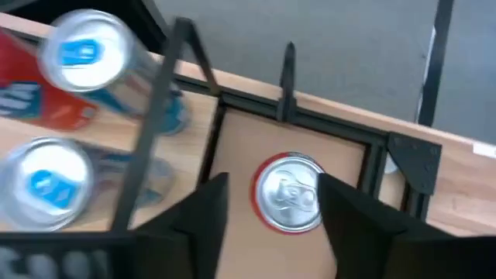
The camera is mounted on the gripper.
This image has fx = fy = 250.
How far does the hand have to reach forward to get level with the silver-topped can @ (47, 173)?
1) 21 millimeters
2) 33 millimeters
2)

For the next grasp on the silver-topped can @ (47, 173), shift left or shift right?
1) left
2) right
1)

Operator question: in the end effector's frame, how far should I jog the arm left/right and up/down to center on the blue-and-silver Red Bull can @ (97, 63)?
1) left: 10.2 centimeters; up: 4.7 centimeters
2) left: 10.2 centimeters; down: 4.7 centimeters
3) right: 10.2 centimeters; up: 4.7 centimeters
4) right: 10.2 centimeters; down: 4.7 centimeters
1)

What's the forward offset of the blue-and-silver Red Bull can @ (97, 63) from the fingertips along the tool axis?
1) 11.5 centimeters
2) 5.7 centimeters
2)

